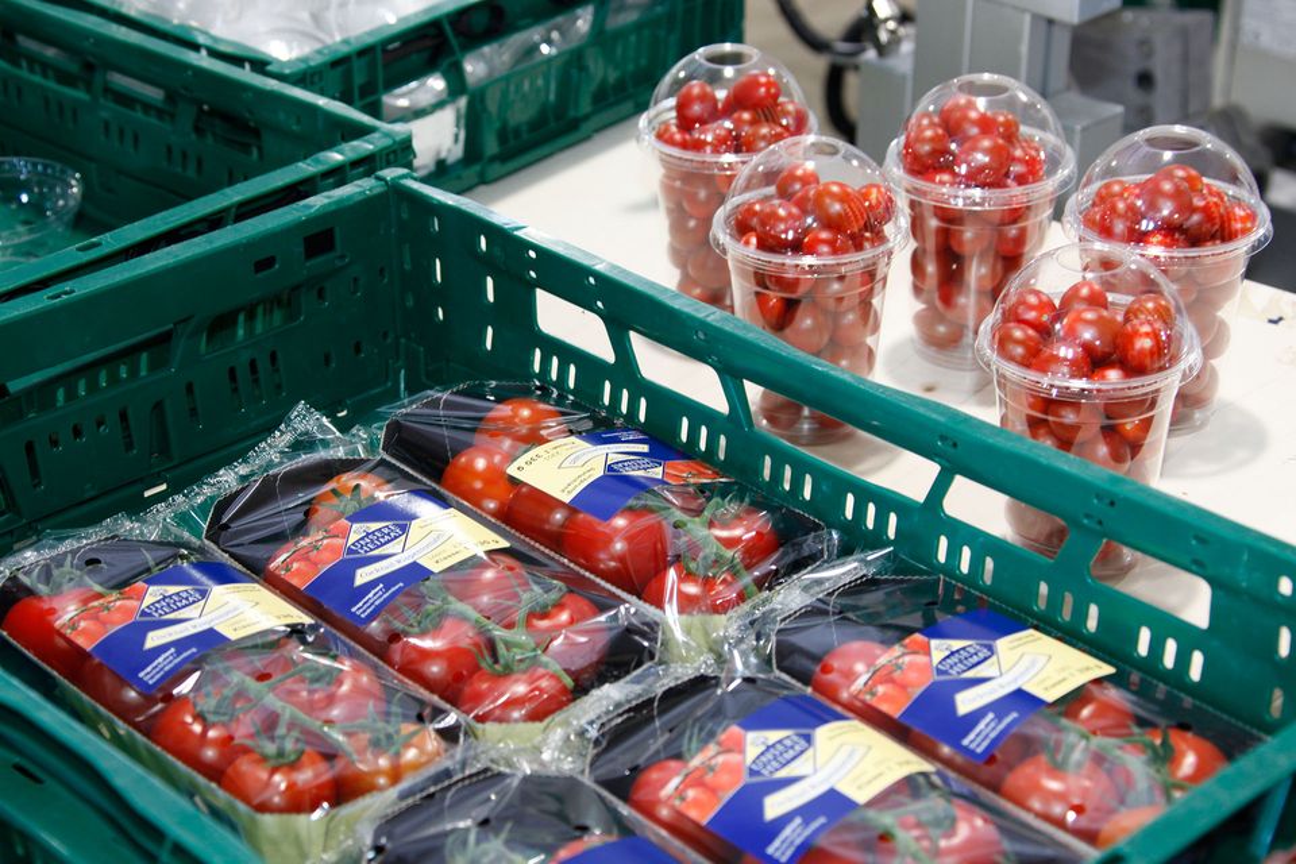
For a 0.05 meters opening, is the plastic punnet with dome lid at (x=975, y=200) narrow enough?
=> No
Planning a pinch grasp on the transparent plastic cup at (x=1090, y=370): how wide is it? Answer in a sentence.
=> The real width of the transparent plastic cup at (x=1090, y=370) is roughly 0.104 meters.
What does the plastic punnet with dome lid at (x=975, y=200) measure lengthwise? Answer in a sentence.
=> The overall length of the plastic punnet with dome lid at (x=975, y=200) works out to 0.160 meters.
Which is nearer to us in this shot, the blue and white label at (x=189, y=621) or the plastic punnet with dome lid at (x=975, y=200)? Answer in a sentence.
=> Measured from the camera, the closer of the blue and white label at (x=189, y=621) and the plastic punnet with dome lid at (x=975, y=200) is the blue and white label.
